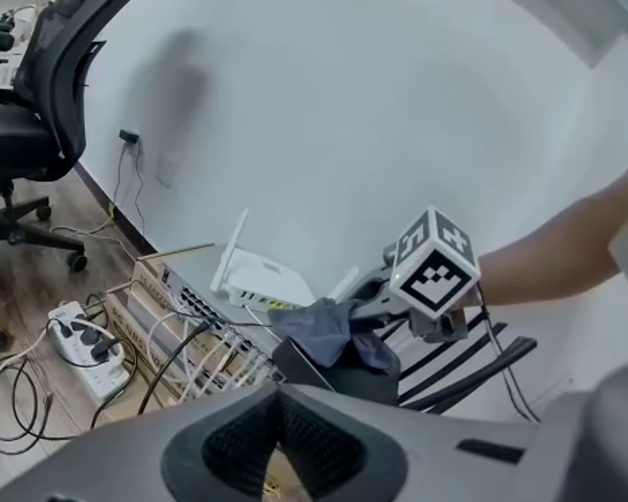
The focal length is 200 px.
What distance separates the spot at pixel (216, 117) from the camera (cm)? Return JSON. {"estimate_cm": 48.1}
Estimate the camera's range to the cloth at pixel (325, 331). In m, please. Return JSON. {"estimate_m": 0.242}
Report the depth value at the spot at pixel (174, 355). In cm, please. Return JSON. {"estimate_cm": 18.4}
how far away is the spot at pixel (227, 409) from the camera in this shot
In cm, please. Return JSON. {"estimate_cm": 6.3}
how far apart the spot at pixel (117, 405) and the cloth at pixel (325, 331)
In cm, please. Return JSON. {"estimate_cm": 41.3}
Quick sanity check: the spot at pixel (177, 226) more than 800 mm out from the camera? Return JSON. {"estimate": false}
